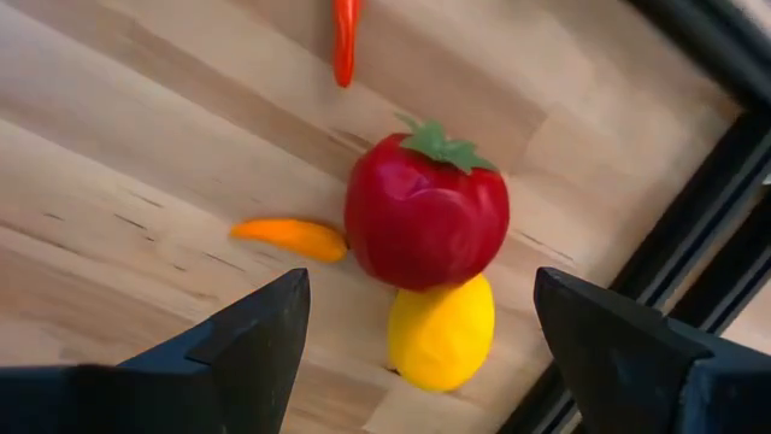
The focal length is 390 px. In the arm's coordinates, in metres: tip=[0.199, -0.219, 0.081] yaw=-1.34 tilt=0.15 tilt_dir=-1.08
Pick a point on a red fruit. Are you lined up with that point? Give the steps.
Red fruit: pixel (427, 200)
Spot straight below the gripper: (406, 235)
Offset right in the image ~ 0.008 m
Offset up in the image ~ 0.012 m
Image right, in the arm's axes = (cos(yaw), sin(yaw)) = (cos(-1.34), sin(-1.34)) = (0.229, -0.973)
Image up, in the arm's axes = (-sin(yaw), cos(yaw)) = (0.973, 0.229)
Move = offset right * image right + offset up * image up = 0.008 * (0.229, -0.973) + 0.012 * (0.973, 0.229) = (0.014, -0.005) m
Goal = tip + move = (0.199, -0.219) + (0.014, -0.005) = (0.213, -0.224) m
Distance to move = sqrt(0.014**2 + (-0.005)**2) = 0.015 m
Lined up (within 0.02 m)? 0.015 < 0.02, so yes
